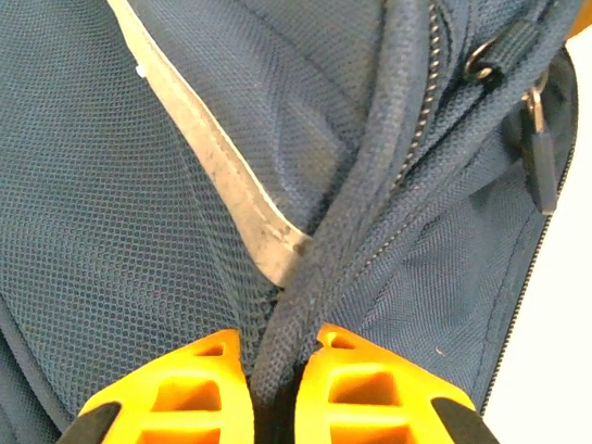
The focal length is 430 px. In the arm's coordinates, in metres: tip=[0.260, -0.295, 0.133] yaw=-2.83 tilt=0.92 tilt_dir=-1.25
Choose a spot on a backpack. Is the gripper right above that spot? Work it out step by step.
Backpack: at (269, 138)
Spot straight below the gripper: (276, 353)
Gap right in the image: about -0.001 m
Gap up in the image: about 0.037 m
Image right, in the arm's axes = (cos(yaw), sin(yaw)) = (cos(-2.83), sin(-2.83)) = (-0.952, -0.307)
Image up, in the arm's axes = (-sin(yaw), cos(yaw)) = (0.307, -0.952)
Move = gap right * image right + gap up * image up = -0.001 * (-0.952, -0.307) + 0.037 * (0.307, -0.952) = (0.012, -0.035) m
New position = tip + move = (0.260, -0.295) + (0.012, -0.035) = (0.272, -0.330) m
Distance to move = sqrt(0.012^2 + (-0.035)^2) = 0.037 m
Lined up (within 0.02 m)? 0.037 >= 0.02, so no
